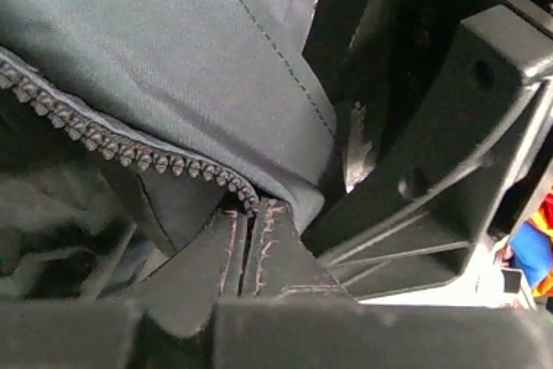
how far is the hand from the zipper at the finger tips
0.045 m
